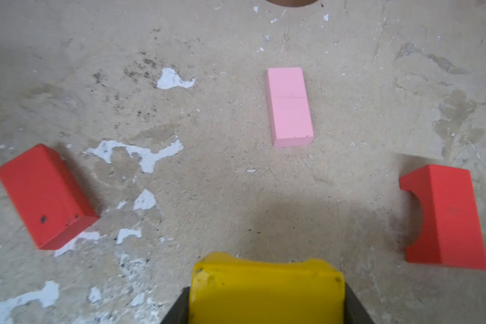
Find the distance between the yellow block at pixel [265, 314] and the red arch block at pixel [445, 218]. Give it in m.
0.131 m

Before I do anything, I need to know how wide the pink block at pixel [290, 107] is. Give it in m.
About 0.031 m.

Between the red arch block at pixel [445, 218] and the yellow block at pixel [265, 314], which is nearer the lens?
Going with the yellow block.

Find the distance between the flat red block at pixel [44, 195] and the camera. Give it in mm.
Estimated at 133 mm.

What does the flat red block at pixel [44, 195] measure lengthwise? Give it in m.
Around 0.062 m, longest side.

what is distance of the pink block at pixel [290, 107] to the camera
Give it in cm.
Approximately 16.6 cm.

